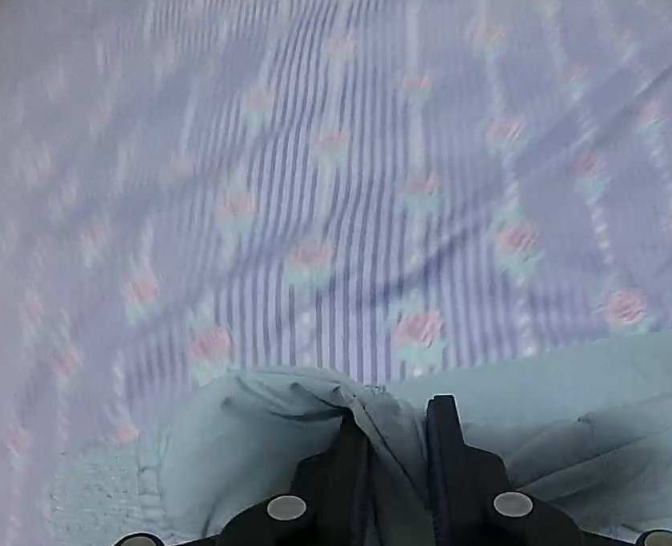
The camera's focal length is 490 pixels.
I want to know how far the spot at pixel (430, 174) is from the camera. Tell me briefly.
Answer: The depth is 251 millimeters.
Depth estimate for the purple flowered sheet seen at (324, 105), please. Tell me briefly.
Answer: Looks like 289 millimeters.
Please report the distance between the lens and the spot at pixel (120, 137). Tell me briefly.
Answer: Around 326 millimeters.
